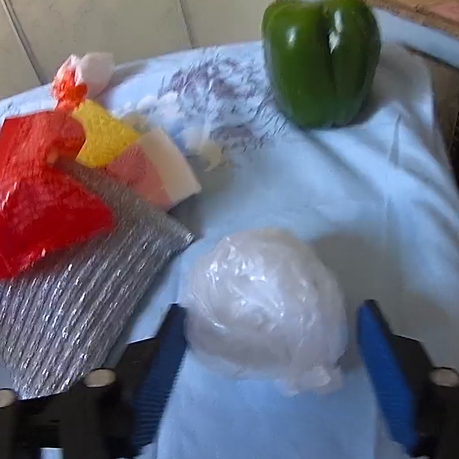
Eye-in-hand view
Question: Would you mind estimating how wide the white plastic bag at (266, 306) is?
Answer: 2.1 inches

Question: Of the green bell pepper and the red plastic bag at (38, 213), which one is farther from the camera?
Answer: the green bell pepper

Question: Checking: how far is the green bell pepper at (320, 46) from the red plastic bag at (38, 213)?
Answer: 6.6 inches

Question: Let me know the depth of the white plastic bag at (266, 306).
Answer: 4.3 inches

